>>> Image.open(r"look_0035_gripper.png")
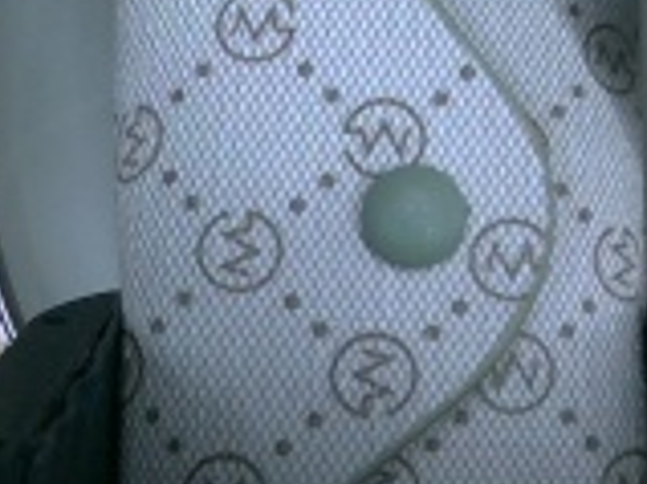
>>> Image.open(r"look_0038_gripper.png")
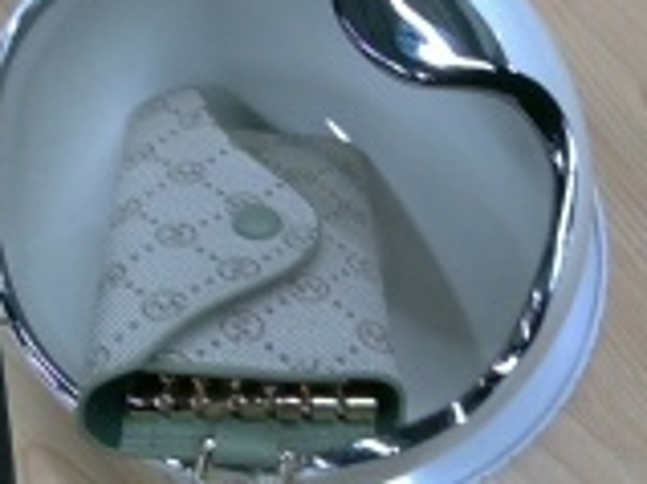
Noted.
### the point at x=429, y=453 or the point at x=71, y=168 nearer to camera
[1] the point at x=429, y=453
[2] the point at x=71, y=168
[1]

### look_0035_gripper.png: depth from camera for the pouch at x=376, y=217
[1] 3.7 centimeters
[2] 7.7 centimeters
[2]

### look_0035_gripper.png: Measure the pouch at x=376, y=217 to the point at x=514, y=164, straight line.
1.3 centimeters

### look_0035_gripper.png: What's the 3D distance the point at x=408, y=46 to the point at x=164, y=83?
2.2 centimeters

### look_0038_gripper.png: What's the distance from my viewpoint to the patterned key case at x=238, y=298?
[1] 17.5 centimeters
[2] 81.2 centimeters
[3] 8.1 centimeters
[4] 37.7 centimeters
[1]

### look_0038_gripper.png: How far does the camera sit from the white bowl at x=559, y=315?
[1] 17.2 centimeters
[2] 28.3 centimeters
[1]

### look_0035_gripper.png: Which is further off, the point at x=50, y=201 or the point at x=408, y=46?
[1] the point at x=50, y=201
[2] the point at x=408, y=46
[1]

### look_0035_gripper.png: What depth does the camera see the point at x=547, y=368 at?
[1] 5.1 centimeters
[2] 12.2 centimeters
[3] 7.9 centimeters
[3]

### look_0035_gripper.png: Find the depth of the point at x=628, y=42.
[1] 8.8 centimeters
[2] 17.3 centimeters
[1]

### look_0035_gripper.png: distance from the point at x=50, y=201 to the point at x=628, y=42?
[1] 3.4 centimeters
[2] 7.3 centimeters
[2]

